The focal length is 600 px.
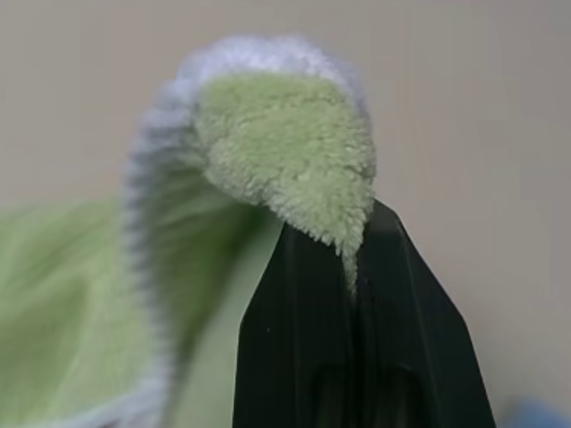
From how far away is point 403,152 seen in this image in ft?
1.170

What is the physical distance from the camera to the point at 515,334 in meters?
0.321

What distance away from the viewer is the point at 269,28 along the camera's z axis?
386 millimetres

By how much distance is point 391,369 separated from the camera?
8.2 cm

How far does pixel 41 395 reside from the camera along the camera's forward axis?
25.9 centimetres
